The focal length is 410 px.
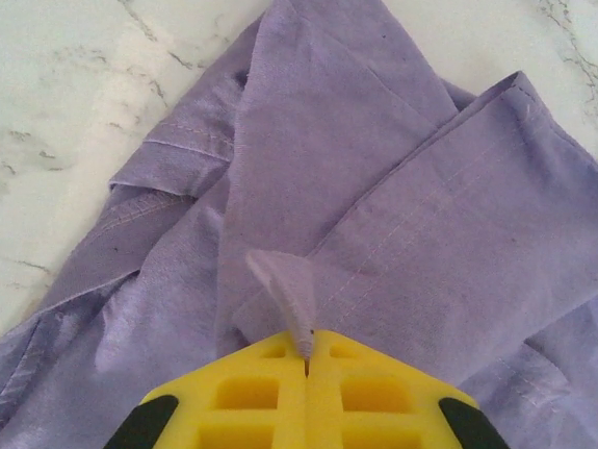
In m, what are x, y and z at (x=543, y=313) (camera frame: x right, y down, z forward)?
(0.099, 0.036, 0.163)

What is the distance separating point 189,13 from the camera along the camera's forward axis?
0.492ft

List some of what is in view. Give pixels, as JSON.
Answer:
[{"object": "lavender cloth", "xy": [284, 292]}]

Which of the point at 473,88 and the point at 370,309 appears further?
the point at 473,88

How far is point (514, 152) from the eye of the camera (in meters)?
0.163

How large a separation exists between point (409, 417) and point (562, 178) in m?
0.150

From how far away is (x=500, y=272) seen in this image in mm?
157

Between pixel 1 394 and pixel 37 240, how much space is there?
50 mm

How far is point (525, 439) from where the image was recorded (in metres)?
0.178

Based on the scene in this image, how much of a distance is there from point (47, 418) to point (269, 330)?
0.076m

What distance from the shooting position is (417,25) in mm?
174

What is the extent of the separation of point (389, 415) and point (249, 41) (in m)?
0.131

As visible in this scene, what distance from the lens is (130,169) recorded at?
0.442 ft

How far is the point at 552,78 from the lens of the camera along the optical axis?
0.192 m

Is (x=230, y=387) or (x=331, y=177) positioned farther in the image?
(x=331, y=177)

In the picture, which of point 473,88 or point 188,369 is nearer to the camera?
point 188,369

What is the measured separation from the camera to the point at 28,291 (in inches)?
5.35

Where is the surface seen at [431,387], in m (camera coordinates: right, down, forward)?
(0.022, 0.027, 0.067)
